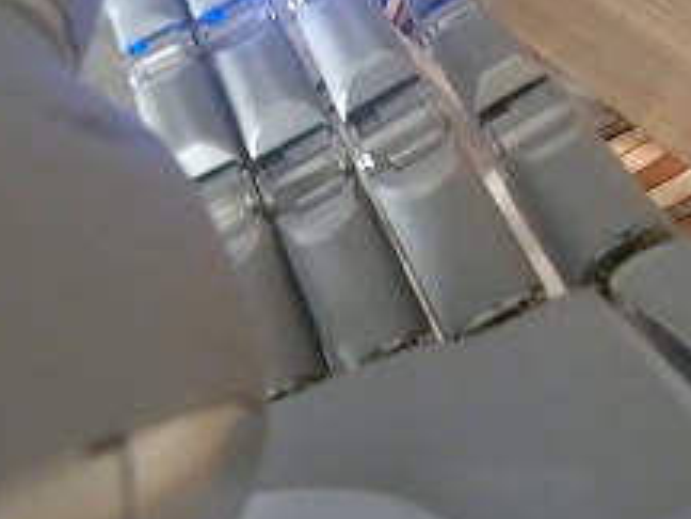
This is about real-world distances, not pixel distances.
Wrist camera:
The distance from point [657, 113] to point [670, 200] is 8.0 cm.
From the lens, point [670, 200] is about 64.9 cm away.
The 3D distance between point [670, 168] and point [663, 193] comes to 2.5 cm.
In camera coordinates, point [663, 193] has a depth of 65.3 cm.
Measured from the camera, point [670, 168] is 65.7 cm away.
